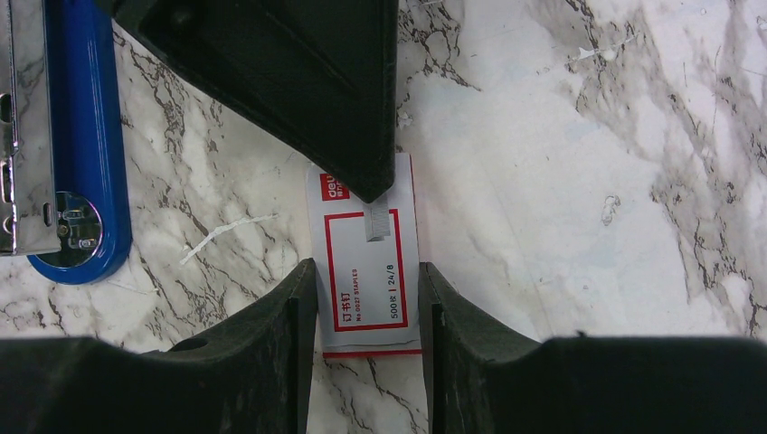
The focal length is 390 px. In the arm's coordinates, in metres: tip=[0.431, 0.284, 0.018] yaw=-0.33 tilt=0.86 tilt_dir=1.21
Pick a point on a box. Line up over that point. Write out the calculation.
Box: pixel (370, 298)
Spot straight below the gripper: (371, 269)
Offset right in the picture ≈ 0.000 m
Offset up in the picture ≈ -0.010 m
Picture right, in the arm's axes = (cos(yaw), sin(yaw)) = (cos(-0.33), sin(-0.33)) = (0.946, -0.324)
Picture up, in the arm's axes = (-sin(yaw), cos(yaw)) = (0.324, 0.946)
Move = offset right · picture right + offset up · picture up = 0.000 · (0.946, -0.324) + (-0.010) · (0.324, 0.946) = (-0.003, -0.009) m
Goal = tip + move = (0.431, 0.284) + (-0.003, -0.009) = (0.428, 0.275) m
Length of the move = √((-0.003)² + (-0.009)²) = 0.009 m
Lined up already (within 0.02 m)? 0.009 < 0.02, so yes
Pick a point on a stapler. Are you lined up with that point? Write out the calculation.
Stapler: pixel (86, 135)
Spot straight below the gripper: (371, 269)
Offset right in the picture ≈ -0.105 m
Offset up in the picture ≈ 0.051 m
Picture right, in the arm's axes = (cos(yaw), sin(yaw)) = (cos(-0.33), sin(-0.33)) = (0.946, -0.324)
Picture up, in the arm's axes = (-sin(yaw), cos(yaw)) = (0.324, 0.946)
Move = offset right · picture right + offset up · picture up = -0.105 · (0.946, -0.324) + 0.051 · (0.324, 0.946) = (-0.083, 0.082) m
Goal = tip + move = (0.431, 0.284) + (-0.083, 0.082) = (0.348, 0.366) m
Length of the move = √((-0.083)² + 0.082²) = 0.117 m
Lined up (within 0.02 m)? 0.117 ≥ 0.02, so no
